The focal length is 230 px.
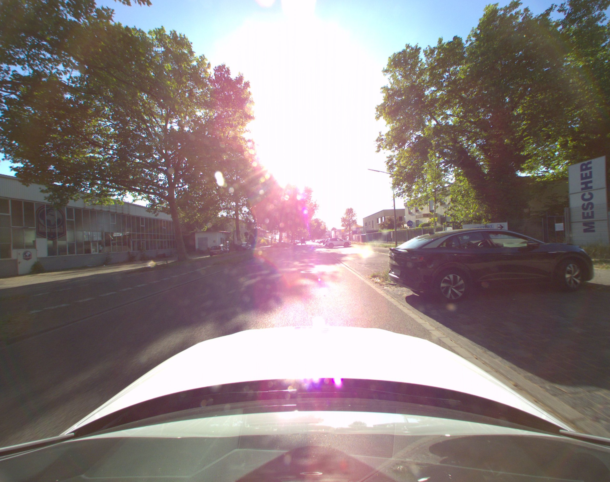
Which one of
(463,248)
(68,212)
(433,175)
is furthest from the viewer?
(68,212)

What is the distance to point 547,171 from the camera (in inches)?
925

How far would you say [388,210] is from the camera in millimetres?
55156

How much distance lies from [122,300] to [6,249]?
22.3 m

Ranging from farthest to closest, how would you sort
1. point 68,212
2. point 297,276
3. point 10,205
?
1. point 68,212
2. point 10,205
3. point 297,276

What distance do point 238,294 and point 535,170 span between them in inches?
1095

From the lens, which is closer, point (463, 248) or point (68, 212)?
point (463, 248)

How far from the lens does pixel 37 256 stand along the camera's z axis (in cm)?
2061

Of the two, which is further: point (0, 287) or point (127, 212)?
point (127, 212)

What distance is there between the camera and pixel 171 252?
1527 inches

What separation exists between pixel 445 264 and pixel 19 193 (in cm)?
3170

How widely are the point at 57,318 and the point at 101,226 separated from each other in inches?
1151

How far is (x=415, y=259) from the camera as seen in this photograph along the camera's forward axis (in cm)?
529

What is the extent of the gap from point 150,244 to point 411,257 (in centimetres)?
4176

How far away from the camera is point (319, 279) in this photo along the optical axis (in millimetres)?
9073

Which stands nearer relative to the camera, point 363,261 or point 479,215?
point 363,261

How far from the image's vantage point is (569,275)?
17.1 feet

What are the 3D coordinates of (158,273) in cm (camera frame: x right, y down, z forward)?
(-813, 181, 1231)

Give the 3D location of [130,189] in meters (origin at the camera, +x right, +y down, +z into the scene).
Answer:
(-13.01, -3.62, 16.60)

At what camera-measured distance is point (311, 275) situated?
1024cm

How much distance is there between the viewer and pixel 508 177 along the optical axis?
19.2 m

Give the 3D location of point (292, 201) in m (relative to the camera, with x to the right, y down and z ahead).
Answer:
(-3.73, -8.36, 50.10)

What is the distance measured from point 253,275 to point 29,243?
24082mm
